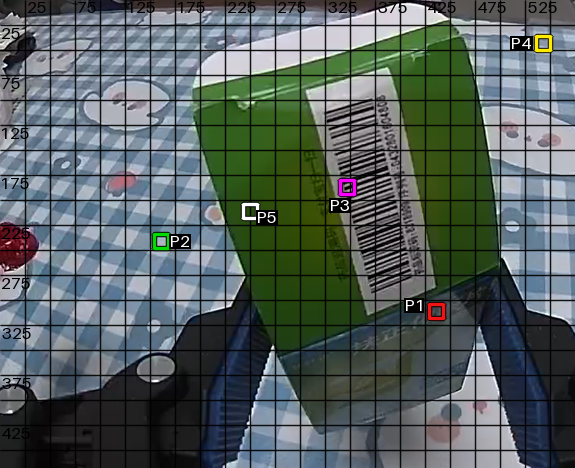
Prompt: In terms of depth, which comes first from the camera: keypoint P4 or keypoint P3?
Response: keypoint P3

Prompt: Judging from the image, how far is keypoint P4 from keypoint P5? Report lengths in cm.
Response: 43.4

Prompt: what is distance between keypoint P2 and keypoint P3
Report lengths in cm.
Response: 26.5

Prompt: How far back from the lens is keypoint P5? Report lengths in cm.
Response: 8.1

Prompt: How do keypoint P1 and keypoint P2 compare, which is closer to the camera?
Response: keypoint P1

